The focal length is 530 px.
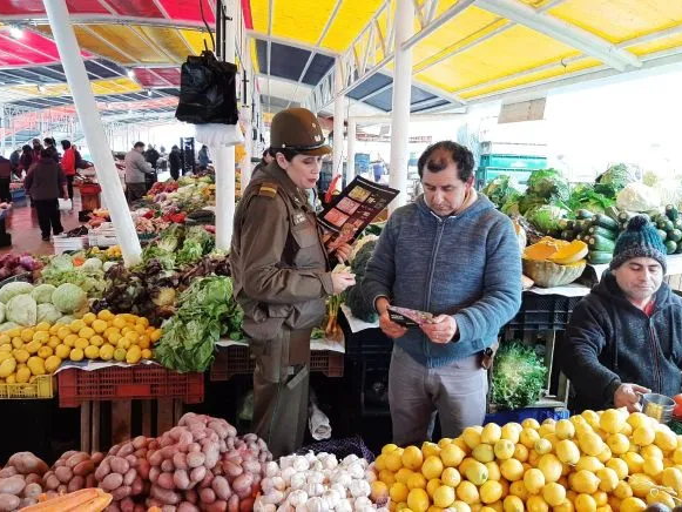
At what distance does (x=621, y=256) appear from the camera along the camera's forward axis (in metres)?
2.32

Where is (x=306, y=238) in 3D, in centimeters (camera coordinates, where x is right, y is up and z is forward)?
(-15, 8, 236)

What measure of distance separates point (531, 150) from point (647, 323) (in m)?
9.70

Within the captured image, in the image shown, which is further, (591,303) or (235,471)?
(591,303)

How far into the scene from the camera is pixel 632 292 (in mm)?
2295

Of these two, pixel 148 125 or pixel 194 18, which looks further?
pixel 148 125

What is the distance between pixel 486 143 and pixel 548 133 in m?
1.89

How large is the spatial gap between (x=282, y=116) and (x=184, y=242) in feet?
9.88

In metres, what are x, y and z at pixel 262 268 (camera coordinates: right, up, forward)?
(-0.32, -0.05, 2.19)

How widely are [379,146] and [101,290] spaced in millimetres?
20644

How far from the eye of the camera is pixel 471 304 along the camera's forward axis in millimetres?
2164

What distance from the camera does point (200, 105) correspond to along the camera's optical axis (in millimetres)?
2980

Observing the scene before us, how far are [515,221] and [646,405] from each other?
92.7 inches

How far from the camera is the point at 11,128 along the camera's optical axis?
2705cm

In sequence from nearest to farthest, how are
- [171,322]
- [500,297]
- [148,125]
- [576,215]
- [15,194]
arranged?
[500,297], [171,322], [576,215], [15,194], [148,125]

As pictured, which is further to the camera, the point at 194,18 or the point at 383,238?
the point at 194,18

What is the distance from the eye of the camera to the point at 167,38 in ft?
27.4

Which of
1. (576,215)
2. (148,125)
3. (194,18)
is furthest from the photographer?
(148,125)

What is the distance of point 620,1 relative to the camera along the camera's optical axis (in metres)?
4.54

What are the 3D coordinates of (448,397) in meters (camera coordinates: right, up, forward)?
(0.45, -0.59, 2.24)

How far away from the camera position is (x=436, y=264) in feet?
7.10

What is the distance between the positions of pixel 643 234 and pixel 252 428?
1966 millimetres

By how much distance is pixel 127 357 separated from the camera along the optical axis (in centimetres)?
295
